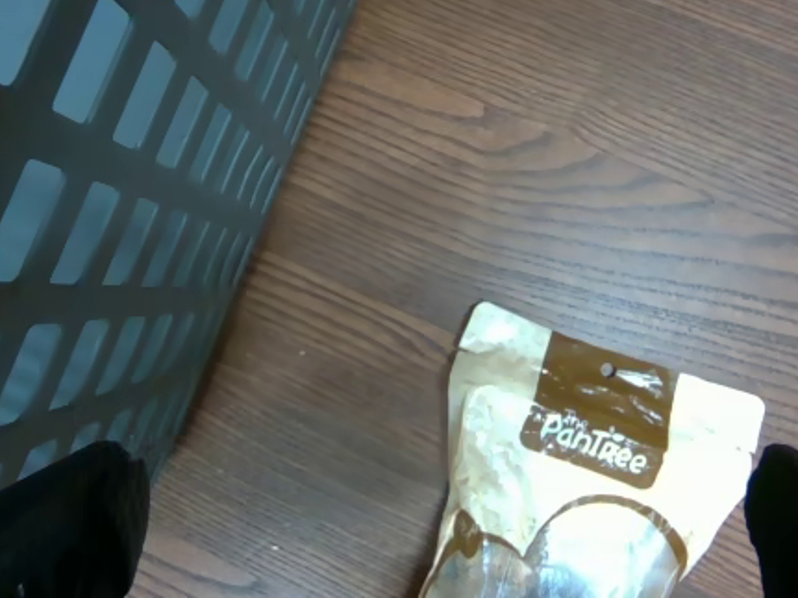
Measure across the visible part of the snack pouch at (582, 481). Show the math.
Actual size ~ 14.5 cm
Edge pixels: (449, 448), (725, 517)
Apparent size = sqrt((725 - 449)**2 + (517 - 448)**2) = 284 px
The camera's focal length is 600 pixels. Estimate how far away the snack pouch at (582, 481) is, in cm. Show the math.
Distance = focal length * actual size / apparent size = 600 * 14.5 / 284 = 30.6 cm
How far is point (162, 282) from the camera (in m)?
0.204
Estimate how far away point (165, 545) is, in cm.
32.4
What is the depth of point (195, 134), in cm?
18.5
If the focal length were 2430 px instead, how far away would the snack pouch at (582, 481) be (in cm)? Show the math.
Distance = focal length * actual size / apparent size = 2430 * 14.5 / 284 = 124.1 cm
